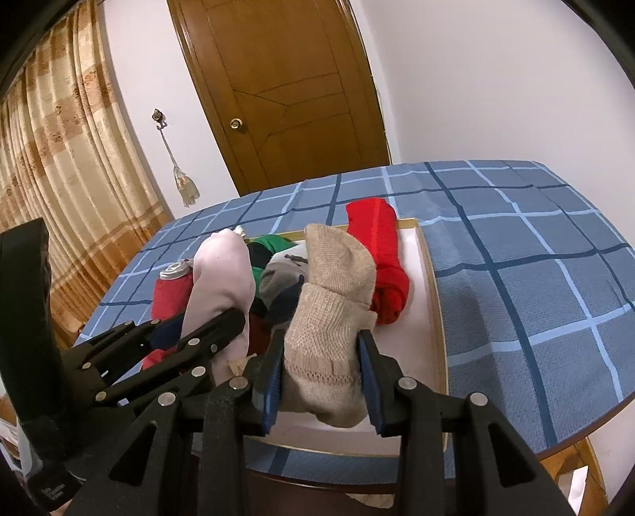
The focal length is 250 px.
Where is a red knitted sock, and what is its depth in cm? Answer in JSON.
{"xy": [371, 217], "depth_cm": 23.1}
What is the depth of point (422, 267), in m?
0.226
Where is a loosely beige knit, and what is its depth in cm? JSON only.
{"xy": [320, 378], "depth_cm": 8.2}
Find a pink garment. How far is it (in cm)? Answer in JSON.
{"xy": [223, 276], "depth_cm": 15.8}
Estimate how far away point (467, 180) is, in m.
0.344
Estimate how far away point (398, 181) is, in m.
0.401
